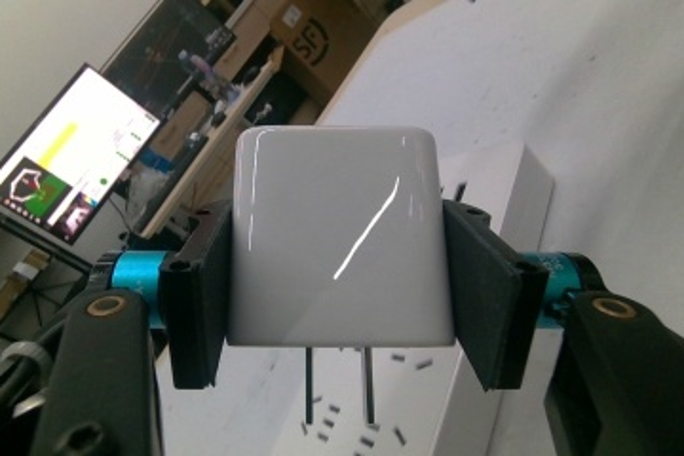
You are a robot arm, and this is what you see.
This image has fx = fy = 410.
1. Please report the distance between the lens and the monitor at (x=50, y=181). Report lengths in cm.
about 152.4 centimeters
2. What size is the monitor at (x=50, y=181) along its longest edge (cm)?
about 59.6 centimeters
